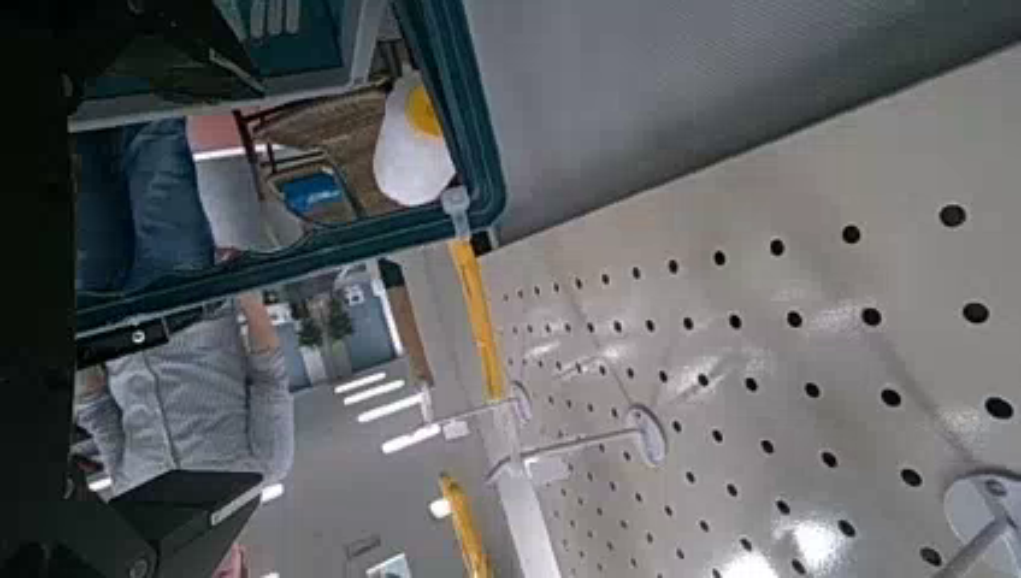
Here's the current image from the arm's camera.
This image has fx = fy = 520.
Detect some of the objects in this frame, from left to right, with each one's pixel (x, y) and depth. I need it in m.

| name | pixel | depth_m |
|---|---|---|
| brown wicker basket | [345, 128] | 1.787 |
| teal plastic crate | [437, 37] | 0.159 |
| yellow strap | [463, 256] | 0.267 |
| white pegboard hook | [518, 400] | 0.468 |
| white pegboard hook | [646, 432] | 0.305 |
| white perforated pegboard | [822, 323] | 0.192 |

